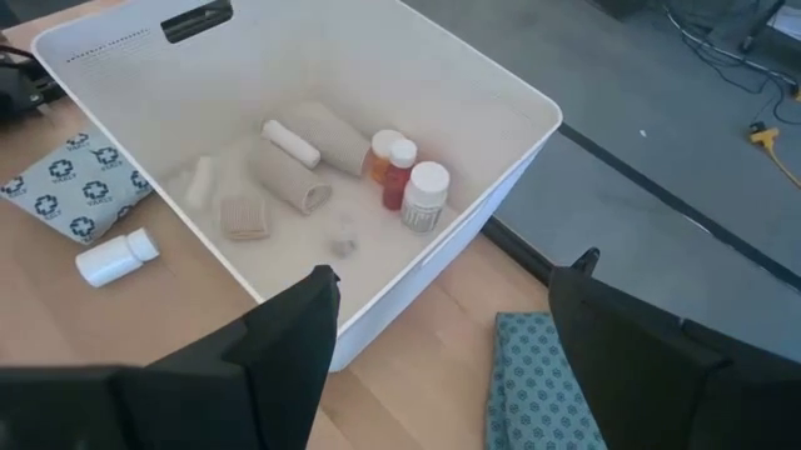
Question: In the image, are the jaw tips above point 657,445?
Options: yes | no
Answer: yes

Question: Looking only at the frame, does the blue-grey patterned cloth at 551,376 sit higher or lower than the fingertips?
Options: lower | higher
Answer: lower

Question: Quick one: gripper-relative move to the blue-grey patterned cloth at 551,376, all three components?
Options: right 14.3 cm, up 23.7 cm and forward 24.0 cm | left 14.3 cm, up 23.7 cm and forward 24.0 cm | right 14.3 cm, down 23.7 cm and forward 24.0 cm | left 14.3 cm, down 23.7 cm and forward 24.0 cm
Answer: right 14.3 cm, down 23.7 cm and forward 24.0 cm

